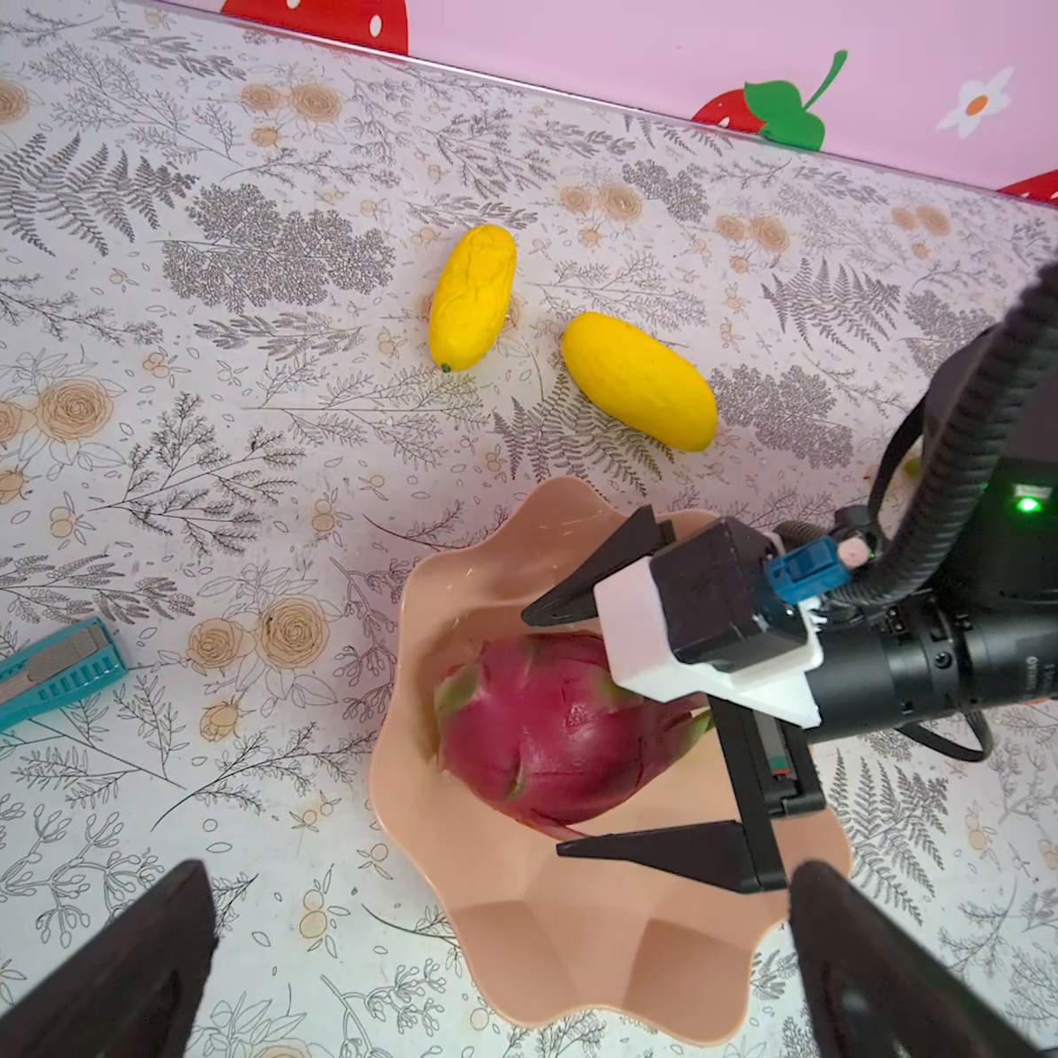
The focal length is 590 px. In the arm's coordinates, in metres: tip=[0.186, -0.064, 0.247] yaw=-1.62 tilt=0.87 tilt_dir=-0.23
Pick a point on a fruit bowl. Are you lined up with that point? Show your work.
Fruit bowl: pixel (574, 935)
Spot straight below the gripper: (414, 842)
Gap right in the picture ~ 0.082 m
Gap up in the picture ~ -0.041 m
Picture right, in the arm's axes = (cos(yaw), sin(yaw)) = (cos(-1.62), sin(-1.62)) = (-0.049, -0.999)
Picture up, in the arm's axes = (-sin(yaw), cos(yaw)) = (0.999, -0.049)
Move = gap right * picture right + gap up * picture up = 0.082 * (-0.049, -0.999) + (-0.041) * (0.999, -0.049) = (-0.045, -0.080) m
Goal = tip + move = (0.186, -0.064) + (-0.045, -0.080) = (0.141, -0.144) m
Length of the move = sqrt((-0.045)**2 + (-0.080)**2) = 0.092 m
Lined up (within 0.02 m)? 0.092 >= 0.02, so no
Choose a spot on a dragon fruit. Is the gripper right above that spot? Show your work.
Dragon fruit: pixel (551, 740)
Spot straight below the gripper: (414, 842)
Gap right in the picture ~ 0.043 m
Gap up in the picture ~ 0.034 m
Picture right, in the arm's axes = (cos(yaw), sin(yaw)) = (cos(-1.62), sin(-1.62)) = (-0.049, -0.999)
Picture up, in the arm's axes = (-sin(yaw), cos(yaw)) = (0.999, -0.049)
Move = gap right * picture right + gap up * picture up = 0.043 * (-0.049, -0.999) + 0.034 * (0.999, -0.049) = (0.032, -0.045) m
Goal = tip + move = (0.186, -0.064) + (0.032, -0.045) = (0.218, -0.109) m
Length of the move = sqrt(0.032**2 + (-0.045)**2) = 0.055 m
Lined up (within 0.02 m)? 0.055 >= 0.02, so no
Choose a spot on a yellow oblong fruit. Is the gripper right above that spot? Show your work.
Yellow oblong fruit: pixel (633, 376)
Spot straight below the gripper: (414, 842)
Gap right in the picture ~ 0.126 m
Gap up in the picture ~ 0.252 m
Picture right, in the arm's axes = (cos(yaw), sin(yaw)) = (cos(-1.62), sin(-1.62)) = (-0.049, -0.999)
Picture up, in the arm's axes = (-sin(yaw), cos(yaw)) = (0.999, -0.049)
Move = gap right * picture right + gap up * picture up = 0.126 * (-0.049, -0.999) + 0.252 * (0.999, -0.049) = (0.246, -0.138) m
Goal = tip + move = (0.186, -0.064) + (0.246, -0.138) = (0.432, -0.202) m
Length of the move = sqrt(0.246**2 + (-0.138)**2) = 0.282 m
Lined up (within 0.02 m)? 0.282 >= 0.02, so no
